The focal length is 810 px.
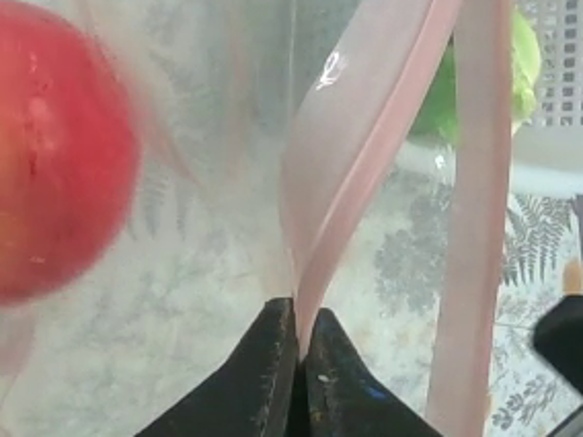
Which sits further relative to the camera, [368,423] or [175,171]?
[175,171]

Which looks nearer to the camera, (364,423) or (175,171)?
(364,423)

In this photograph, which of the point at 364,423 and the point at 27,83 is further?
the point at 27,83

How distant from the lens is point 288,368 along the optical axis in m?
0.108

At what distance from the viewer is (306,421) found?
0.309 ft

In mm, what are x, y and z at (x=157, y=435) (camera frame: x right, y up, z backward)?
(-14, -23, -85)

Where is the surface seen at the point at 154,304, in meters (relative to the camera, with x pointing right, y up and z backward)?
(-0.071, -0.045, -0.421)

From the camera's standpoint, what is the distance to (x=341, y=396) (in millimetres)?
96

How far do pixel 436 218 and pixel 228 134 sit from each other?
20.5cm

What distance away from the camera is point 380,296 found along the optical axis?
21.56 inches

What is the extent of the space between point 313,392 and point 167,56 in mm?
346

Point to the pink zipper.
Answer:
(469, 93)

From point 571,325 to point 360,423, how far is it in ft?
0.147

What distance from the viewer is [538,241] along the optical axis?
0.697 m

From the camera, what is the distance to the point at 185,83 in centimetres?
42.9

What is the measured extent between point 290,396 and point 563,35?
1.772 ft

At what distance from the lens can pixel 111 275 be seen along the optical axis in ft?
1.319

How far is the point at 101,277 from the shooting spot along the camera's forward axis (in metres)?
0.398
